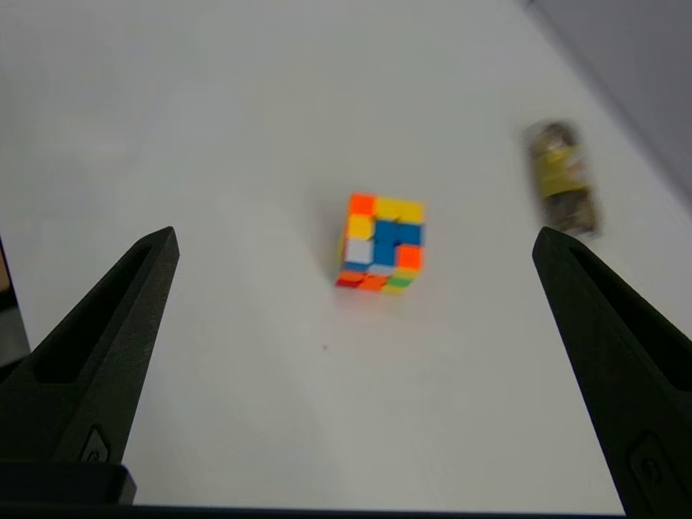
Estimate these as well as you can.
Where in the image can you see a cube?
Answer:
(383, 241)
